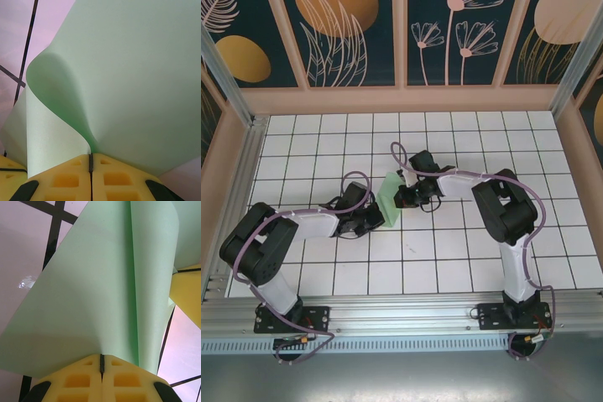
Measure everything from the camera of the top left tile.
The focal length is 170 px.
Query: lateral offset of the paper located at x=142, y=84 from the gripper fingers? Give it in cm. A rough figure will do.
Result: right by 2
